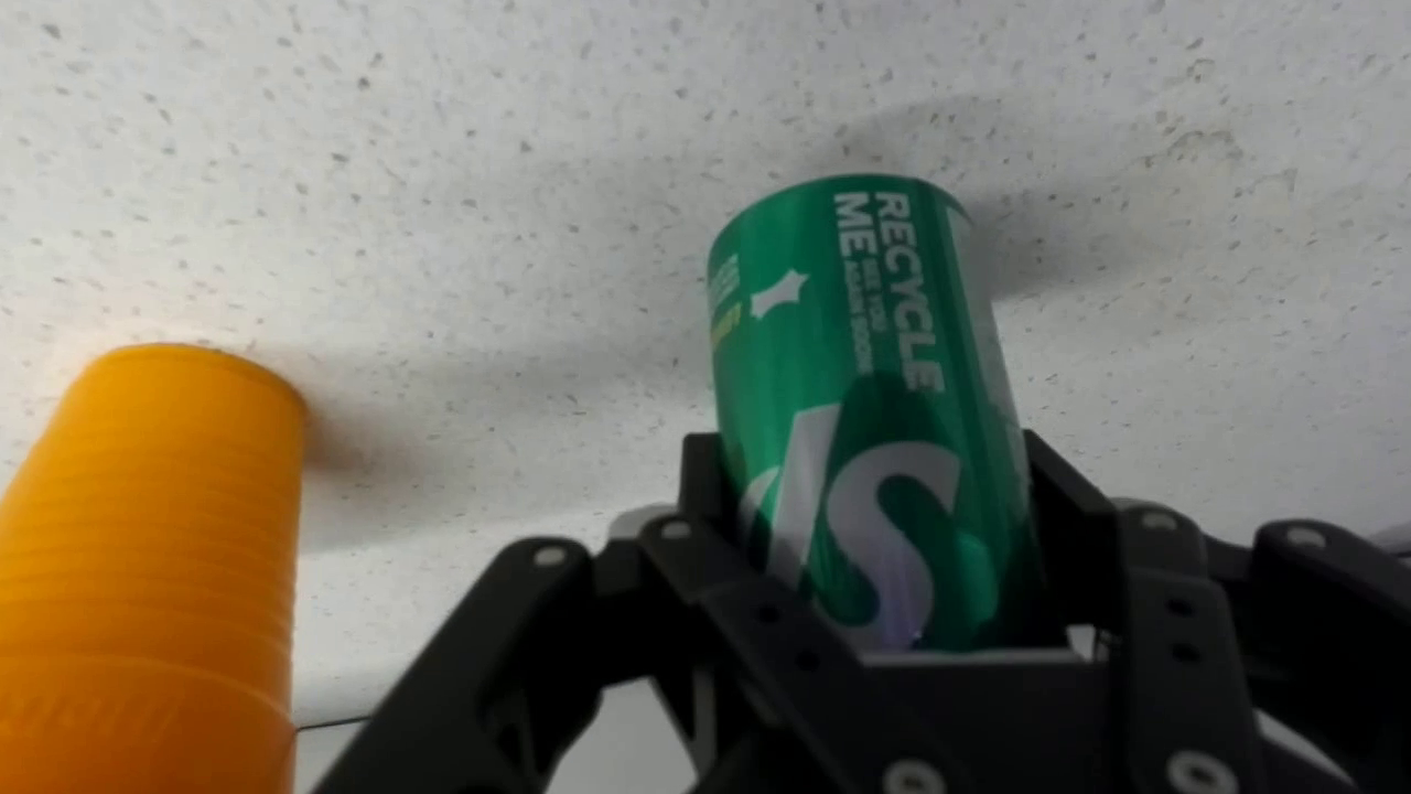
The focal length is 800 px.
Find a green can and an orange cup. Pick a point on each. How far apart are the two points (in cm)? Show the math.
Green can: pixel (854, 342), depth ≈ 13.7 cm
Orange cup: pixel (144, 529), depth ≈ 17.7 cm
Offset in the image plane ≈ 15.4 cm
Depth offset = 17.7 - 13.7 = 4.0 cm
Total distance = √(offset in the image plane² + depth offset²) = √(15.4² + 4.0²) = 15.9 cm
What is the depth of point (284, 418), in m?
0.224
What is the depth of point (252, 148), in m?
0.167
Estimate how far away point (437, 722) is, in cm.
8.6
